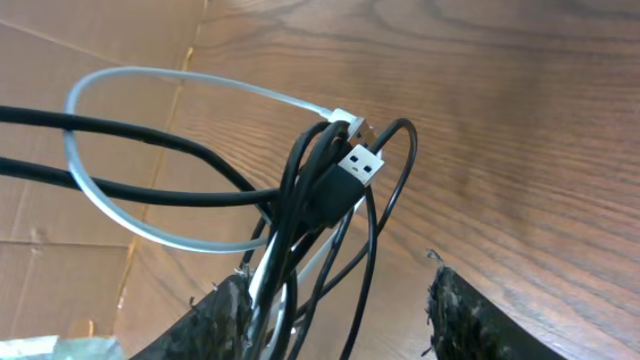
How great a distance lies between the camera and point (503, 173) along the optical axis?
284 millimetres

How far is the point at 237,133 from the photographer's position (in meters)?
0.60

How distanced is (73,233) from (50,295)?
13.6cm

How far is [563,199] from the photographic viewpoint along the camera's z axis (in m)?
0.25

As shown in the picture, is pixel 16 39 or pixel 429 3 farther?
pixel 16 39

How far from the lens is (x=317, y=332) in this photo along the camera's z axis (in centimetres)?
39.8

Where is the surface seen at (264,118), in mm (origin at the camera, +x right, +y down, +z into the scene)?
(-82, -92, 551)

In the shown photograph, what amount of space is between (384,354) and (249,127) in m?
0.38

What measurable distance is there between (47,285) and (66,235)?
108 millimetres

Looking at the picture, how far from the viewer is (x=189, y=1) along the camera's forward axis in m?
0.79

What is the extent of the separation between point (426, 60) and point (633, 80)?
0.17 m

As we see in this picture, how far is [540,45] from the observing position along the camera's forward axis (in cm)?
27.9

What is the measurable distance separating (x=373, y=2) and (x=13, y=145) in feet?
2.23

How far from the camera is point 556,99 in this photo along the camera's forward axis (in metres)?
0.27

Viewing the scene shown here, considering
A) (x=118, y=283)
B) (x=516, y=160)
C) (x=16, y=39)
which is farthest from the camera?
(x=118, y=283)

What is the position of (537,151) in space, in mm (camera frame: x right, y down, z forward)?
(162, -21, 268)

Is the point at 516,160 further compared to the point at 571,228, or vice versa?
the point at 516,160

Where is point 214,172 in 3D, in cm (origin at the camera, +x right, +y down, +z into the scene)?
(-17.9, -1.4, 63.5)

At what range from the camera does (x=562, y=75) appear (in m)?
0.27

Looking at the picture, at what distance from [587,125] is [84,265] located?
0.90 metres

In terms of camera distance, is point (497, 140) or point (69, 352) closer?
point (497, 140)

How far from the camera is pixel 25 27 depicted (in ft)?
2.11

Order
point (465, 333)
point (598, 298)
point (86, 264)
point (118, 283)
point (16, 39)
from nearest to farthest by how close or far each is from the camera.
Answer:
point (465, 333), point (598, 298), point (16, 39), point (86, 264), point (118, 283)
